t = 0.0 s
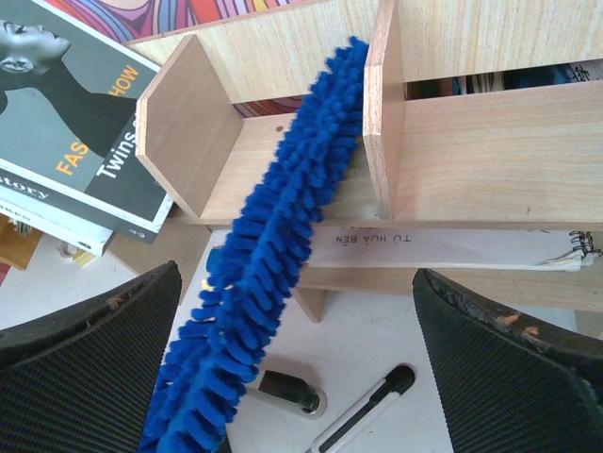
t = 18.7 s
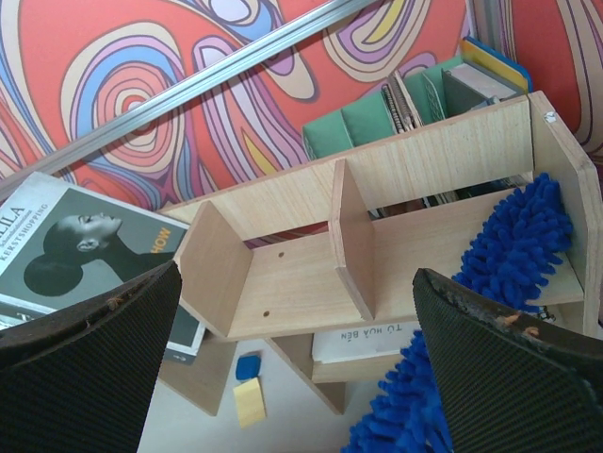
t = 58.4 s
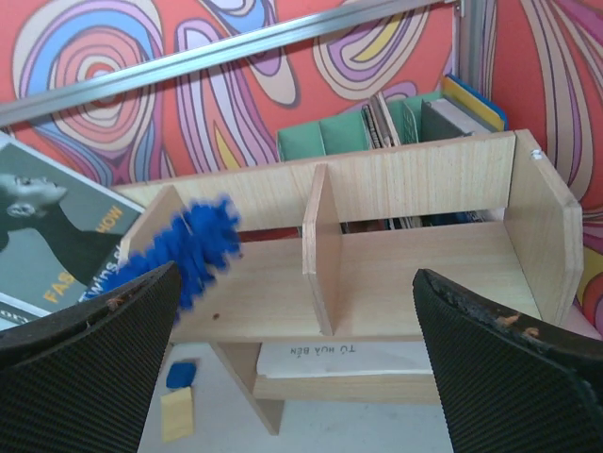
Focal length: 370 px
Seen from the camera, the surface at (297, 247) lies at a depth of 46.8 cm.
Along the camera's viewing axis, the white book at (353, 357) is 45.8 cm out.
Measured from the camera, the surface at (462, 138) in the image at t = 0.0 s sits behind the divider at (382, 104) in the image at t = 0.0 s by 8.7 cm.
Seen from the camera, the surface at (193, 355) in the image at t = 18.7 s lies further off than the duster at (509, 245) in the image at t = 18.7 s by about 10.5 cm.
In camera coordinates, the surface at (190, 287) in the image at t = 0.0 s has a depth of 64.2 cm.
